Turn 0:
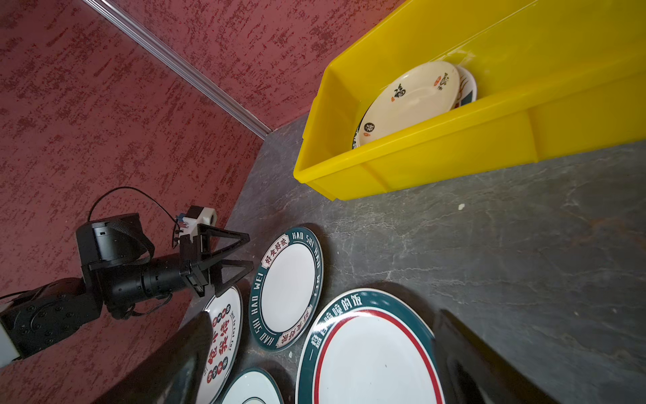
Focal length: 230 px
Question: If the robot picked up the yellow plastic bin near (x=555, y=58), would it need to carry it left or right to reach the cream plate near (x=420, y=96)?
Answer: Left.

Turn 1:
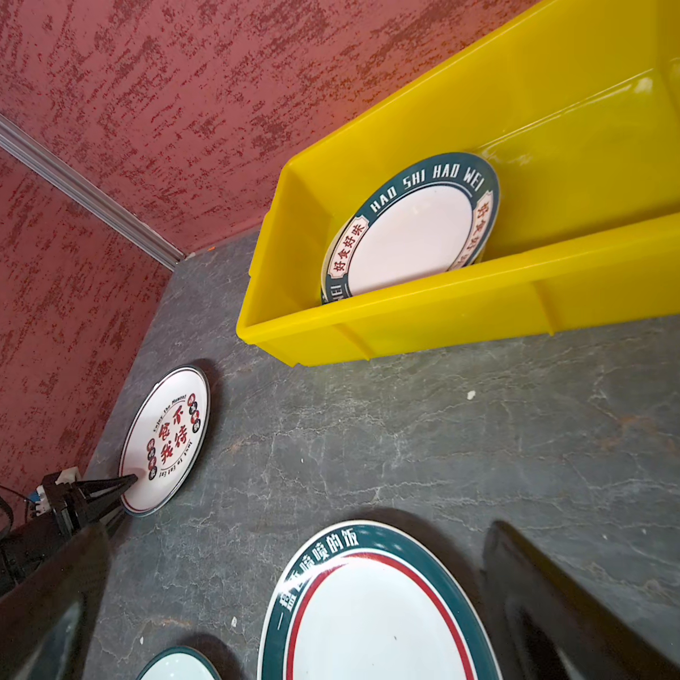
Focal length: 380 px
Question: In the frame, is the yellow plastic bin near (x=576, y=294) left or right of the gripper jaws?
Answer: Right.

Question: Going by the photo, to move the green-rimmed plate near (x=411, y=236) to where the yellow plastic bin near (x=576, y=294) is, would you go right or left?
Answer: Right.

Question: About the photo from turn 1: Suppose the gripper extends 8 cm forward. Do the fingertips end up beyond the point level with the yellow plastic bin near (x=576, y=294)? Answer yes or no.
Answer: No.

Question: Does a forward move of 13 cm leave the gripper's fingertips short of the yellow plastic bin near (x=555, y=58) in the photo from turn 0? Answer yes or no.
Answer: Yes.

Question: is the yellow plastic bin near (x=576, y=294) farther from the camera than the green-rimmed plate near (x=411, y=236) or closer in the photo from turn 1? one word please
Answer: Closer.

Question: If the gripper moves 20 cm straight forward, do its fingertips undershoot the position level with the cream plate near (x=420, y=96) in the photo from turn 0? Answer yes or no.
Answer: Yes.

